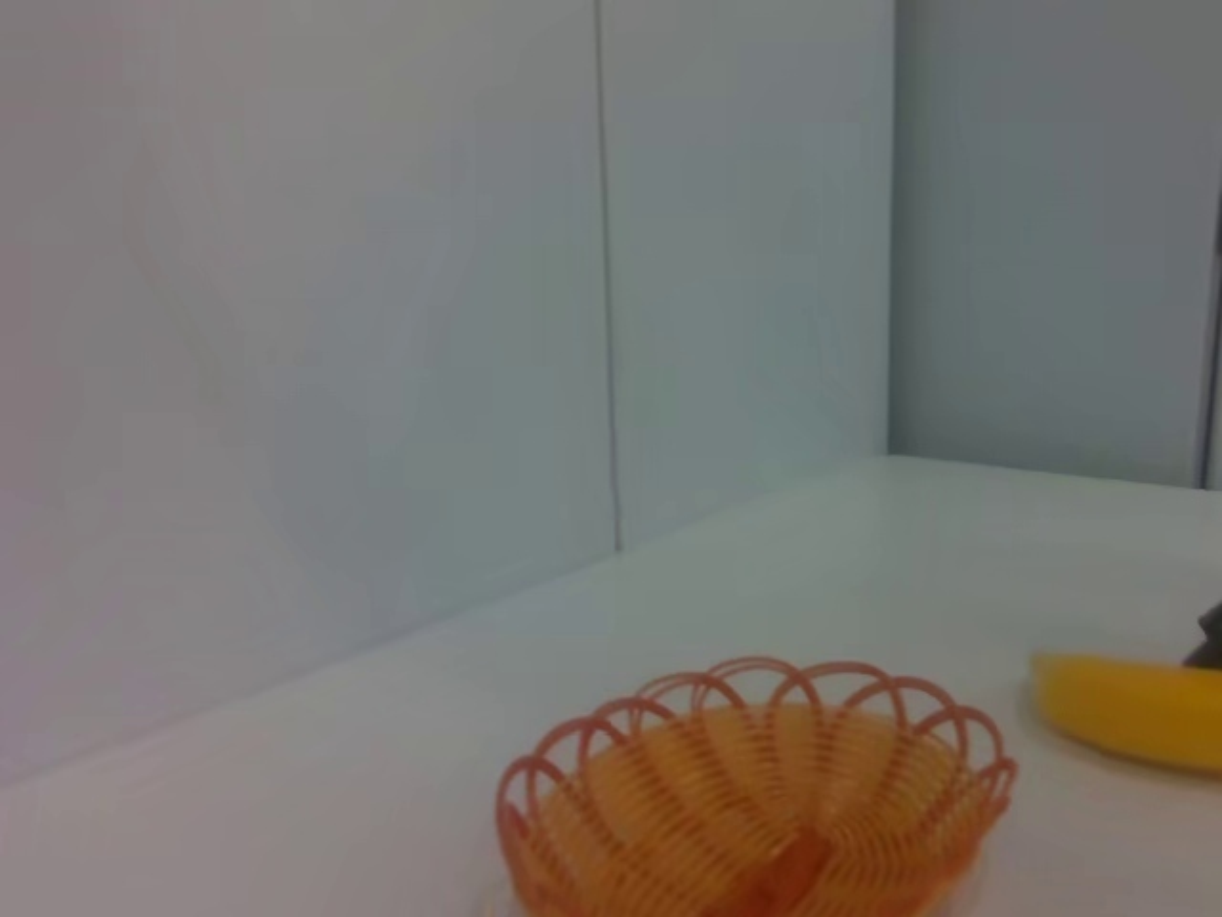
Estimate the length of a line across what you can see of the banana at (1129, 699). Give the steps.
True span ≈ 3.6 cm
Endpoints: (1122, 755), (1134, 662)
Span in pixels = sqrt((1134 - 1122)^2 + (755 - 662)^2) = 94 px
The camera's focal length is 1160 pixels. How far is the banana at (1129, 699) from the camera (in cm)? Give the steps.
Distance from the camera = focal length * true span / span in pixels = 1160 * 3.6 / 94 = 44.4 cm
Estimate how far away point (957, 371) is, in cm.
94.7
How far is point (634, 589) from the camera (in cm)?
67.1
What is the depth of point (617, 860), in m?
0.362
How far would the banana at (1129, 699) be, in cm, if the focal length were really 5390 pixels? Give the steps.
Distance from the camera = focal length * true span / span in pixels = 5390 * 3.6 / 94 = 206.4 cm
